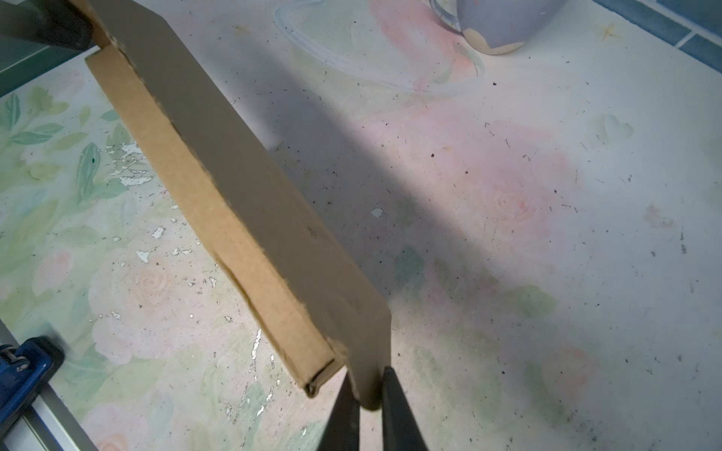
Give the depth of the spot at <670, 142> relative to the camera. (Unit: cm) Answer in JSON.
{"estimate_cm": 29.0}
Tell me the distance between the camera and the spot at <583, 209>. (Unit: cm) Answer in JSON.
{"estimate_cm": 27.0}
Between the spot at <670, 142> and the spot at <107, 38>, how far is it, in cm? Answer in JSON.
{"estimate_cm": 50.2}
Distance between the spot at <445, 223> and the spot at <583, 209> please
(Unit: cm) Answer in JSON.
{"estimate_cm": 14.8}
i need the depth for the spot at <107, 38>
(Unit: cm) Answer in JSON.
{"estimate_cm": 12.5}
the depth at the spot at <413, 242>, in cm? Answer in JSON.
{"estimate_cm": 26.0}
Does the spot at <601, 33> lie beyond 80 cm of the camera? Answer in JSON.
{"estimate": false}
